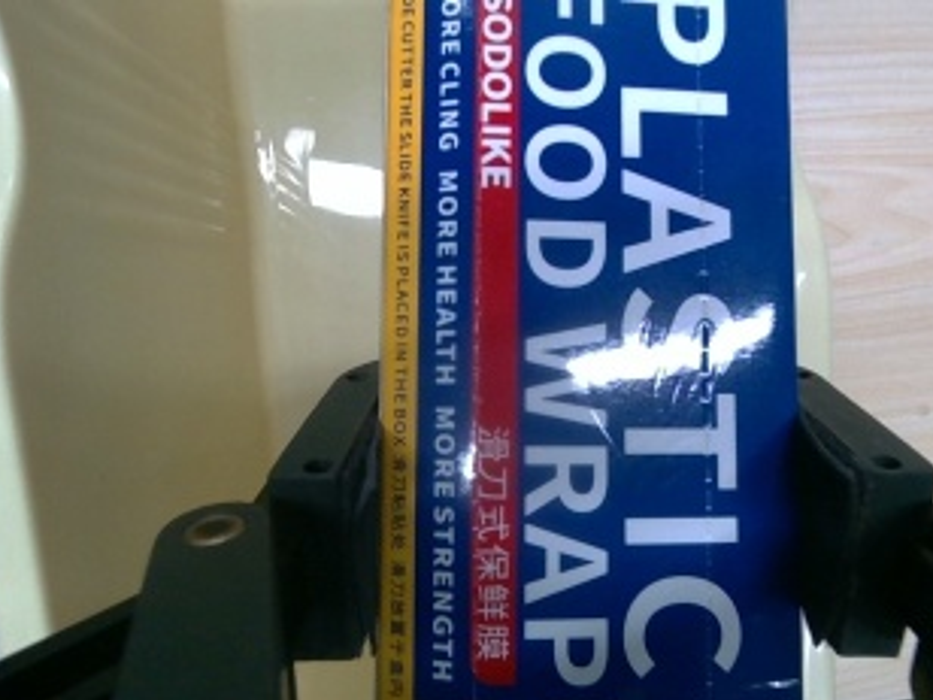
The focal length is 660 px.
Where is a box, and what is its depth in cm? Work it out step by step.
Pixel: (592, 407)
Endpoints: (383, 363), (792, 363)
Size in pixels = 792 - 383 = 409 px
Actual size ≈ 5.3 cm
Depth = focal length * actual size / size in pixels = 660 * 5.3 / 409 = 8.6 cm
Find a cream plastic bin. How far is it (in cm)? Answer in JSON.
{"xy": [162, 277], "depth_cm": 18.5}
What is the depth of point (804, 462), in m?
0.083
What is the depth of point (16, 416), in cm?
12.3
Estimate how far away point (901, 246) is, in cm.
30.7
